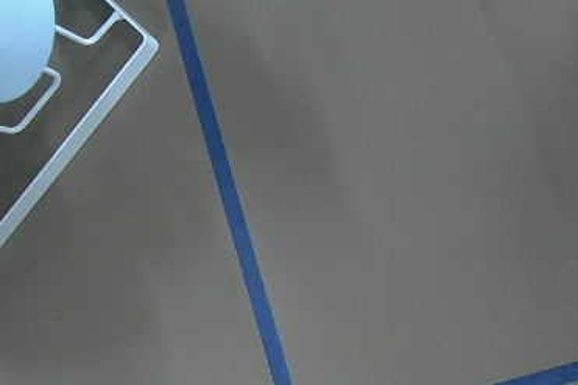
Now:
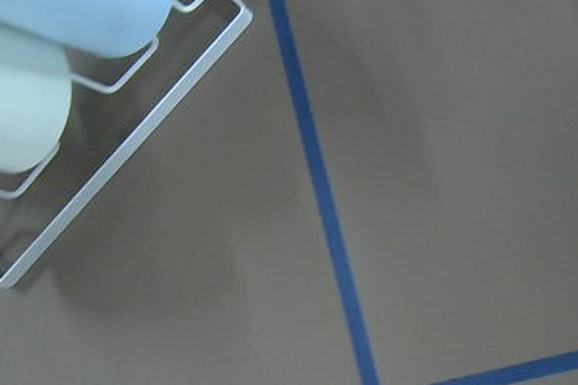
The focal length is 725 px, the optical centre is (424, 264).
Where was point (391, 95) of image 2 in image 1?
[303, 122]
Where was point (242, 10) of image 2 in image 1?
[146, 38]
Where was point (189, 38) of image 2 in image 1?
[93, 71]
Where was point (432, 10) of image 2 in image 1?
[340, 30]
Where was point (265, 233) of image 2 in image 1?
[180, 270]
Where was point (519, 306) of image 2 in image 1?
[443, 337]
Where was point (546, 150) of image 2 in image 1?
[463, 172]
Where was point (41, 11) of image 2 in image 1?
out of view
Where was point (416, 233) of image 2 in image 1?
[334, 264]
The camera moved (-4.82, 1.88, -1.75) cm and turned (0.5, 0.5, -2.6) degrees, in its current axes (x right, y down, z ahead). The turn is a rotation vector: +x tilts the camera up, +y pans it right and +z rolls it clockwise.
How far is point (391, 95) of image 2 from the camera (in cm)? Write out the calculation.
Match in image 1: (303, 122)
Lens distortion: small
Corrected for the turn = (303, 122) rotated by (-0.5, -0.5, 2.6) degrees = (303, 123)
Disparity in x = 303 − 391 = -88 px
Pixels from centre = 303 − 424 = -121 px
Depth = (focal length × move right − pixels from centre × move ahead) ÷ disparity = (725 × (-4.82) − (-121) × (-1.75)) ÷ (-88) = (-3494.5 − 211.75) ÷ (-88) = -3706.25 ÷ (-88) = 42.1 cm
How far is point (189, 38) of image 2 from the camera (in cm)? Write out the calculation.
Match in image 1: (93, 71)
Lens distortion: small
Corrected for the turn = (93, 71) rotated by (-0.5, -0.5, 2.6) degrees = (95, 62)
Disparity in x = 95 − 189 = -94 px
Pixels from centre = 95 − 424 = -329 px
Depth = (focal length × move right − pixels from centre × move ahead) ÷ disparity = (725 × (-4.82) − (-329) × (-1.75)) ÷ (-94) = (-3494.5 − 575.75) ÷ (-94) = -4070.25 ÷ (-94) = 43.3 cm
